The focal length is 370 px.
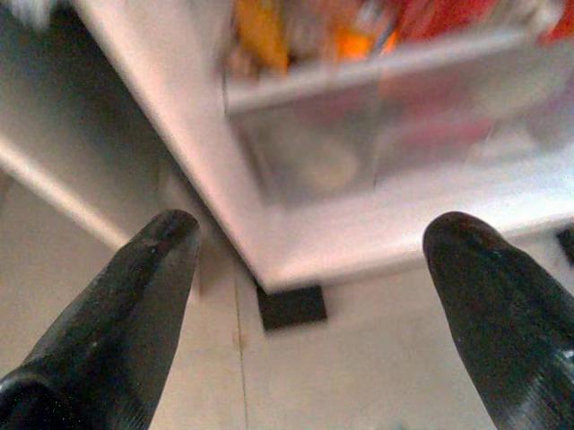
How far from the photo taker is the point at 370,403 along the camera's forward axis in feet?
1.917

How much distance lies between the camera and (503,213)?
596 millimetres

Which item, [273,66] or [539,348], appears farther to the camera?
[273,66]

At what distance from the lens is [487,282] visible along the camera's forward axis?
74mm

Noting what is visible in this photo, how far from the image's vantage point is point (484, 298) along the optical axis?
0.246ft

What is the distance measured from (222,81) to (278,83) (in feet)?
0.211

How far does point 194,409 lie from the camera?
2.084ft

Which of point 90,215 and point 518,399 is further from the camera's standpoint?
point 90,215

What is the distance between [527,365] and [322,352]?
0.611 m

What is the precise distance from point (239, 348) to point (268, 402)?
105 mm

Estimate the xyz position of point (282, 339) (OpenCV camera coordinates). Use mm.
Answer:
(-18, 229, 660)

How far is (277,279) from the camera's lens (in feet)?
2.028

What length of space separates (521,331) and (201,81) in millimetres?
392

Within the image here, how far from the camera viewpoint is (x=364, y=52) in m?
0.408

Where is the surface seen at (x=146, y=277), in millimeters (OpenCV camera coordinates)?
(-28, 13, 71)

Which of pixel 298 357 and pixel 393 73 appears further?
pixel 298 357

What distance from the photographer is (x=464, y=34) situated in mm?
388

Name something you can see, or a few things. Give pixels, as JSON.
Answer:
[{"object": "bottom drawer", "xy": [360, 142]}]
